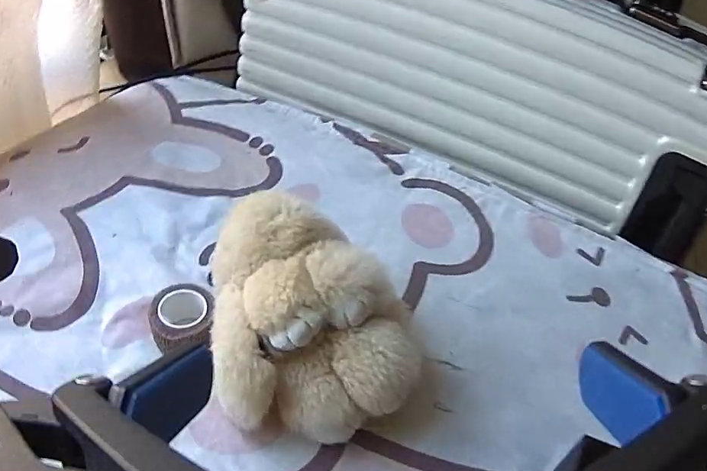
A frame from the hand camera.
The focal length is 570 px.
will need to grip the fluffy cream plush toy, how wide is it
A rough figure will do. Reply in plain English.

Side to side, the width of the fluffy cream plush toy is about 11 cm.

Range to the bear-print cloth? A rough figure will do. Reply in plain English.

The camera sees the bear-print cloth at a depth of 40 cm.

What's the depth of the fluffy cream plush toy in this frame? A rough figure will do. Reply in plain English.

The distance from the camera to the fluffy cream plush toy comes out to 28 cm.

